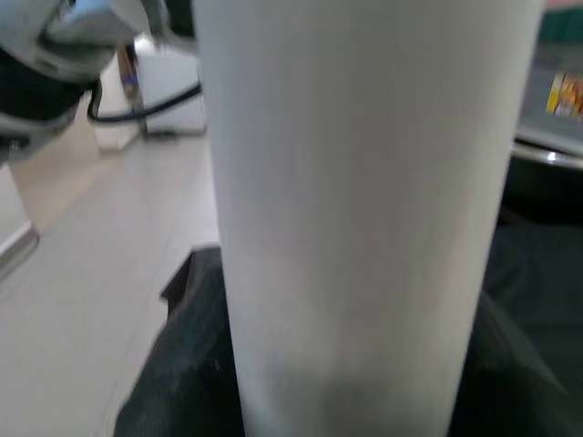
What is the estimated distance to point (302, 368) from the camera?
5.4 cm

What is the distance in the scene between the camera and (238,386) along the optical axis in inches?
2.38

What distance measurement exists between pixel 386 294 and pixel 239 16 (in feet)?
0.14

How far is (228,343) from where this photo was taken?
0.198 ft

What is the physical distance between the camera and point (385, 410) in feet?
0.18

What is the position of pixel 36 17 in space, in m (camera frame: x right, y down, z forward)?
(-0.104, -0.080, 0.151)

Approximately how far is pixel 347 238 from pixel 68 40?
0.551 ft

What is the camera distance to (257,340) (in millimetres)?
55

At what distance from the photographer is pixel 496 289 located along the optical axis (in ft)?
1.21

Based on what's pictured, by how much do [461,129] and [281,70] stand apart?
23 mm

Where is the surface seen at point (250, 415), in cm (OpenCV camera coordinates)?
(-0.7, 3.3, 6.0)

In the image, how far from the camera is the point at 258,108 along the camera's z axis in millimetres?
47

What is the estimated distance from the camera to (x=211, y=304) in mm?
64

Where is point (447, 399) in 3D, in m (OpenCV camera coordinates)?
(0.025, 0.030, 0.059)

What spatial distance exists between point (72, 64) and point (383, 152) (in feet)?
0.59

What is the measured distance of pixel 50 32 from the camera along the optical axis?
6.01 inches

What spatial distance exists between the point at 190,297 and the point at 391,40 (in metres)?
0.05

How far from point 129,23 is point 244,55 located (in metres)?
0.12
